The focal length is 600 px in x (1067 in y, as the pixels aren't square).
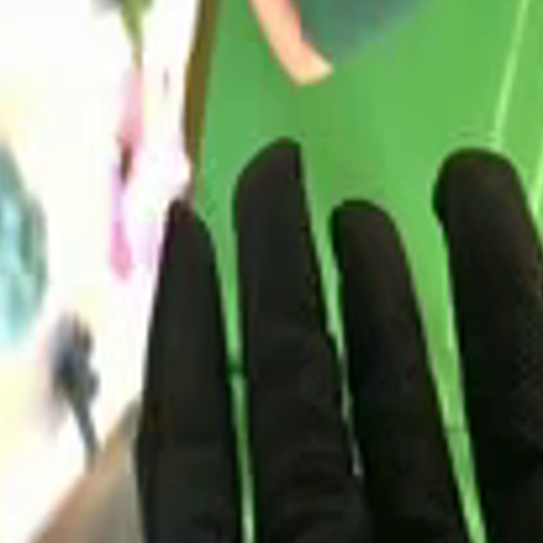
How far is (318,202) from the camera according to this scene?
1.500 meters

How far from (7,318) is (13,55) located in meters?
0.059

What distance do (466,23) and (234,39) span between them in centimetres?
54.5

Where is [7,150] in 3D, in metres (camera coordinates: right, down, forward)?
(-0.101, -0.026, 0.263)

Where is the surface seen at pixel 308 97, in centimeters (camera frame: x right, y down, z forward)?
(9.4, -23.1, 146.3)

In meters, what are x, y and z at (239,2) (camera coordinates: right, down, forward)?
(-0.064, -0.350, 1.479)

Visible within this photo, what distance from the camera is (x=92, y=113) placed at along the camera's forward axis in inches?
13.18

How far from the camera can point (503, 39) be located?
4.350 ft

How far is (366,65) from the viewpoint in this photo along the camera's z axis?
4.639 ft

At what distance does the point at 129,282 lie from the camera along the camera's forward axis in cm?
42.0

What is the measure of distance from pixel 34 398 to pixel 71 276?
0.132 feet

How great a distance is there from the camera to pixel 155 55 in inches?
15.81

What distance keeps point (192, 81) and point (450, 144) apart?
1.035 metres

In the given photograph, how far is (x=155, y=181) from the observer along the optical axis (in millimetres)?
390

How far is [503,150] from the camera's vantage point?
4.470 feet

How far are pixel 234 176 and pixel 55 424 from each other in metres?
1.196

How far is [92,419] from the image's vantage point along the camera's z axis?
36.1 cm

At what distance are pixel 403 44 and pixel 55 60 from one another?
3.892 feet
